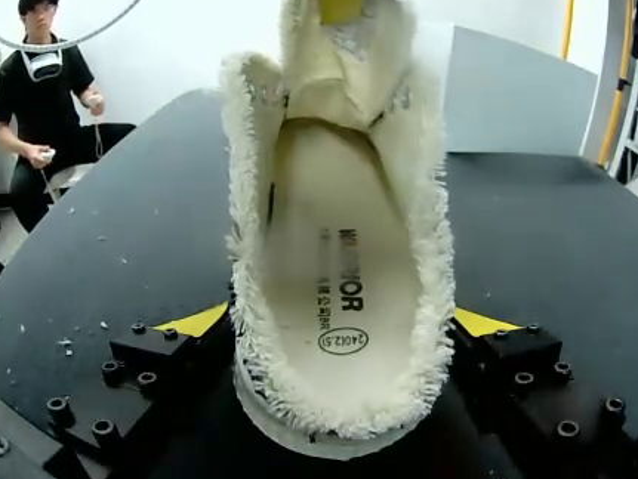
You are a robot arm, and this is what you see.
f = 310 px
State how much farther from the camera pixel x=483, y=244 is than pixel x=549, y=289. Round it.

Estimated 4 centimetres.

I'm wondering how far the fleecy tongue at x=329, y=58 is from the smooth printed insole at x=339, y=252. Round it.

10 centimetres

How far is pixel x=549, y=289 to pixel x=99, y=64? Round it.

Straight line: 192 centimetres.

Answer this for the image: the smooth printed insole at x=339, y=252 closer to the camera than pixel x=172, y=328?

no

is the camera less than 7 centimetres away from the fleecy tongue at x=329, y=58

no

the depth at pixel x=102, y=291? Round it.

Looks like 14 centimetres.

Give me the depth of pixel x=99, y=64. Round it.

It's roughly 117 centimetres from the lens.

